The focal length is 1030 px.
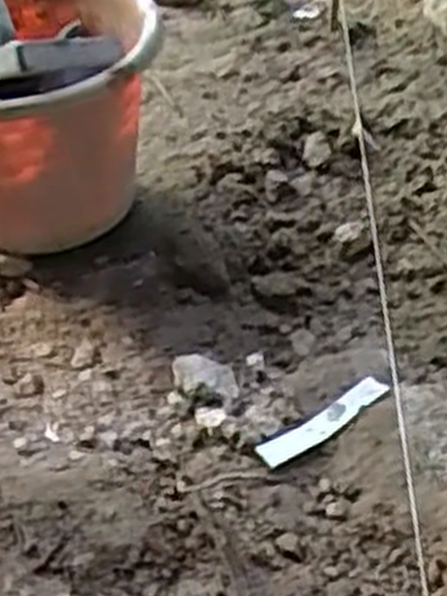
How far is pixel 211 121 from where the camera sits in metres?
1.07

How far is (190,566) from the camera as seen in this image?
681mm

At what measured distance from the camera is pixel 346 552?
2.287 ft

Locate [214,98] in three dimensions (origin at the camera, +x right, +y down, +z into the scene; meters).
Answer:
(-0.008, -0.206, 1.114)

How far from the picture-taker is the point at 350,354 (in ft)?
2.76

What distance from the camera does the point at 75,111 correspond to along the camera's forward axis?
2.610ft

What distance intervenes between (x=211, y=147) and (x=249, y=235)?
0.14 metres

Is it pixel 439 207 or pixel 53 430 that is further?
pixel 439 207

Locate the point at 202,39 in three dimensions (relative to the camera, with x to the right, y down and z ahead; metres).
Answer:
(-0.022, -0.295, 1.240)

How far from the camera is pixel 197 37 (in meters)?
1.24

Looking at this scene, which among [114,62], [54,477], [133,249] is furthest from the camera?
[133,249]

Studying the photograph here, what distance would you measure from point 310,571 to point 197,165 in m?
0.46

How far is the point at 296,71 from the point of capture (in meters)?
1.16

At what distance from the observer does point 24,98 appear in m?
0.78

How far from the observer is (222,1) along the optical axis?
4.312 ft

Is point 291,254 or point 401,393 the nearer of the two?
point 401,393

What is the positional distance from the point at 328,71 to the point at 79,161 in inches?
16.46

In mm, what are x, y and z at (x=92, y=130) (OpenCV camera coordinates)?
(-98, -125, 815)

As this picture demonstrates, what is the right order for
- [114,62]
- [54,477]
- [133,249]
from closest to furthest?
[54,477] → [114,62] → [133,249]

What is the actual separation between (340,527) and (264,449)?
0.269 ft

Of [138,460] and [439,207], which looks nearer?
[138,460]

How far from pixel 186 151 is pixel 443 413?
40.5 cm

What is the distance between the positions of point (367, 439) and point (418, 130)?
0.42 meters
